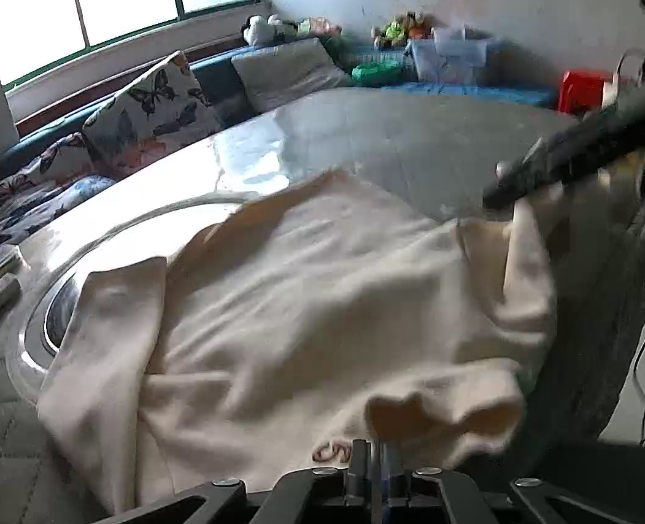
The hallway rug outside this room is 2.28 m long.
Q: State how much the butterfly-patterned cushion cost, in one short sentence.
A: I can't tell the cushion's price from a photo.
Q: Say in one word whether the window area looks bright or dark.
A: Bright
Q: Is pixel (10, 265) located more distant from the camera compared to the cream garment at (304, 302)?
A: Yes
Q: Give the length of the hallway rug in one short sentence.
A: The hallway rug is 2.28 m long.
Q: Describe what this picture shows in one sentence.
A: A cream-coloured piece of fabric lies crumpled on a shiny grey table, with black gripper parts in the foreground and a sofa with cushions and toys by a window behind it.
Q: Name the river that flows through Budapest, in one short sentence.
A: The Danube flows through Budapest.
